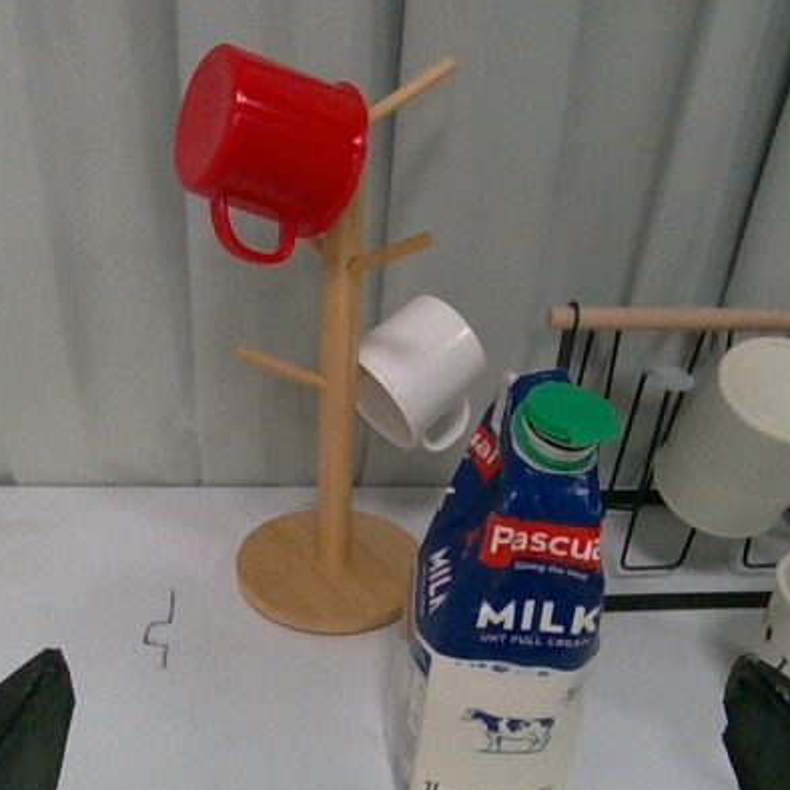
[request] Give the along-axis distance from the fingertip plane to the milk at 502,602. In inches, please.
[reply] about 6.2 inches
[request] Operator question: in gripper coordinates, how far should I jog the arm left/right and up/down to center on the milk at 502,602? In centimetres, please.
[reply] 6.2 centimetres right, 11.3 centimetres down
